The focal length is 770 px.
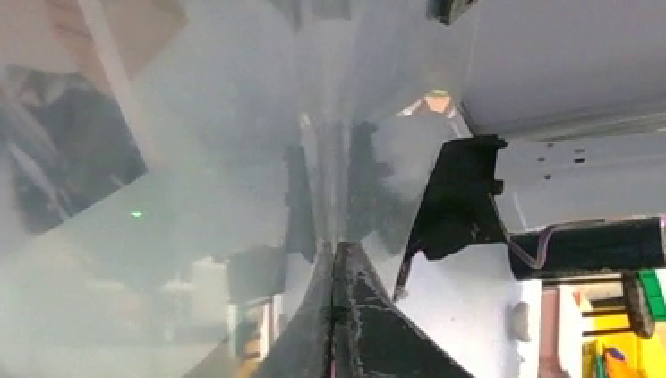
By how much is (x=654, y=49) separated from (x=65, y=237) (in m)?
0.716

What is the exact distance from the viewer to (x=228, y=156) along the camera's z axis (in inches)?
18.75

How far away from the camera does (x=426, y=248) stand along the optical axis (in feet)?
2.175

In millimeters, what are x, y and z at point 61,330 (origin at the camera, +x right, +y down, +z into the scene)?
(-140, 73, 402)

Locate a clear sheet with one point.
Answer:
(169, 83)

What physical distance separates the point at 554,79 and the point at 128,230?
26.39 inches

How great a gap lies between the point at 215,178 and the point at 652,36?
60.6 cm

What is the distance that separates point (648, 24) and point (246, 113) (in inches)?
22.08

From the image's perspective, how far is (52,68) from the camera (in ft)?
1.384

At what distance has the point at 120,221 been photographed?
16.71 inches

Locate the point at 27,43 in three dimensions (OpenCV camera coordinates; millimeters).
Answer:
(-164, -78, 412)

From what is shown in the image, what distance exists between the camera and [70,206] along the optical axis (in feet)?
1.360

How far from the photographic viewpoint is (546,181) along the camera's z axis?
60.2 cm

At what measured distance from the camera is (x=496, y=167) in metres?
0.625

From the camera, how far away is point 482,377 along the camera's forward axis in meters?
0.934
